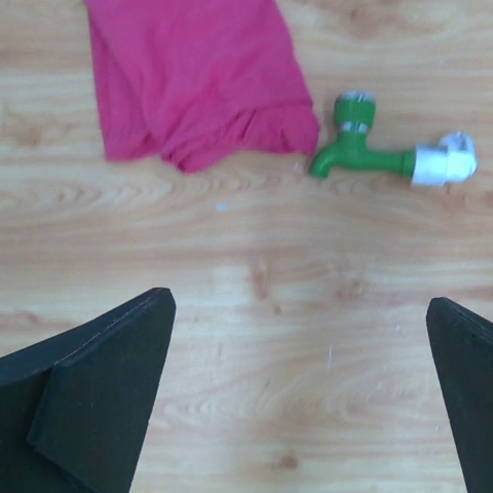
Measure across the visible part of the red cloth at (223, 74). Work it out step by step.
Real size ≈ 19.2 cm
Endpoints: (96, 92), (298, 65)
Apparent size = √((298 − 96)² + (92 − 65)²) = 204 px
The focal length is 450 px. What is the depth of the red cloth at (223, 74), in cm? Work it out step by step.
Depth = focal length × real size ÷ apparent size = 450 × 19.2 ÷ 204 = 42.4 cm
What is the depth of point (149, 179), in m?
0.419
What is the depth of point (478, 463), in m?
0.107
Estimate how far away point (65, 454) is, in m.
0.085
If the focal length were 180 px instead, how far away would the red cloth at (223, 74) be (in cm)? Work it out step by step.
Depth = focal length × real size ÷ apparent size = 180 × 19.2 ÷ 204 = 16.9 cm
